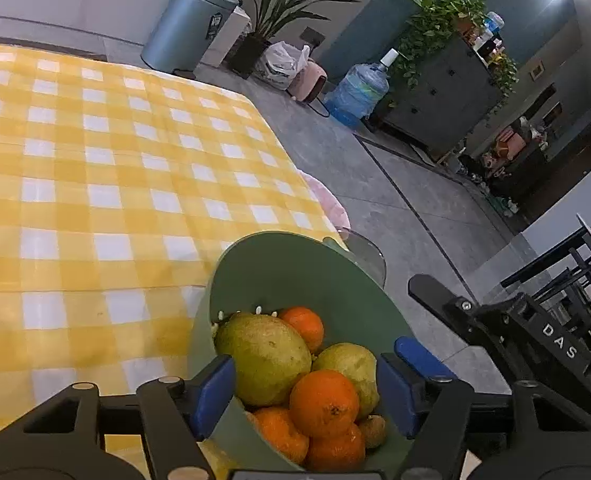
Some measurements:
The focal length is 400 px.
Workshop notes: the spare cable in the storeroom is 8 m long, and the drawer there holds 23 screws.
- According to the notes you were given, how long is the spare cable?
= 8 m long
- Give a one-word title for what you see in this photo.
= Fruit
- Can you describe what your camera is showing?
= A green bowl holding orange and yellowish-green fruit sits by a table with a yellow and white checked cloth, with a grey tiled floor, a water bottle and plants behind.
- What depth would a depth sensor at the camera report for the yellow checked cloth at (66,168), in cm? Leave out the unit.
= 31.0
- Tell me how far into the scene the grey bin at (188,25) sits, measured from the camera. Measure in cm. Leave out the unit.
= 134.9
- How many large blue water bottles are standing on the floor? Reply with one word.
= One
